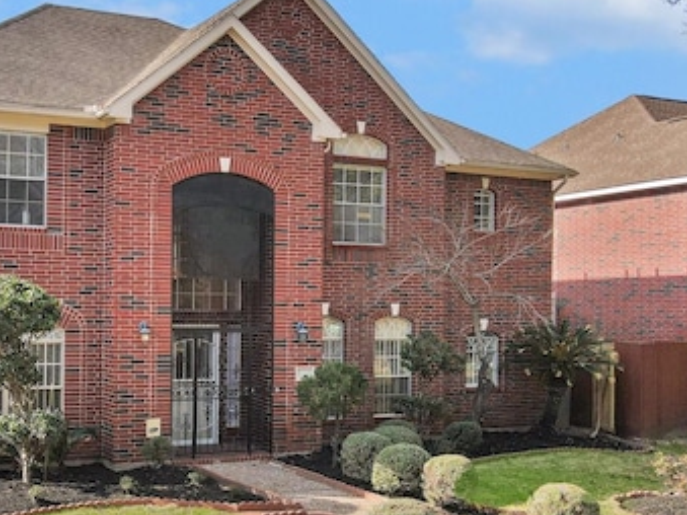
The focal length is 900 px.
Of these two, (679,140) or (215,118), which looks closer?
(215,118)

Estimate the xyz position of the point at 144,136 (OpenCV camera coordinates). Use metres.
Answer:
(-3.10, -1.89, 13.82)

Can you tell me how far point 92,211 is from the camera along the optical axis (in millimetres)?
13888

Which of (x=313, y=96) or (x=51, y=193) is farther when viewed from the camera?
(x=313, y=96)

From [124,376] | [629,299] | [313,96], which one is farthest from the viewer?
[629,299]

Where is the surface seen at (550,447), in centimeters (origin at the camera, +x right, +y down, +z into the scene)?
(379, 352, 1712)

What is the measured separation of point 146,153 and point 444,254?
22.6ft

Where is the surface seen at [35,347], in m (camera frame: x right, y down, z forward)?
(-4.74, 1.38, 13.33)

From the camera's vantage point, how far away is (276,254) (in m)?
14.9

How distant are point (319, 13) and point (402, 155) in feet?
10.1

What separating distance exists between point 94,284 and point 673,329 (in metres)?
13.6

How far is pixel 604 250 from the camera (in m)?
23.2

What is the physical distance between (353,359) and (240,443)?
2.70 m

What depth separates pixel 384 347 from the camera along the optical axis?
17.3 metres

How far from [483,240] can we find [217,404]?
6.81 m

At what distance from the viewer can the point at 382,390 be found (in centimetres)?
1727

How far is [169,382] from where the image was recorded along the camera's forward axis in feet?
45.4

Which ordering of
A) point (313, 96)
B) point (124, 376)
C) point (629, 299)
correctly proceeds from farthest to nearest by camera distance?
point (629, 299) → point (313, 96) → point (124, 376)

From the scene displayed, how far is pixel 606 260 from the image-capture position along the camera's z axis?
2314 centimetres

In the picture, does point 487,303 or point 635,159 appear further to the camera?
point 635,159

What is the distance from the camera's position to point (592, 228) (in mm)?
23682

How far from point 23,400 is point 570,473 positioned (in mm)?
8617

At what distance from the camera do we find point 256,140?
14.9 meters
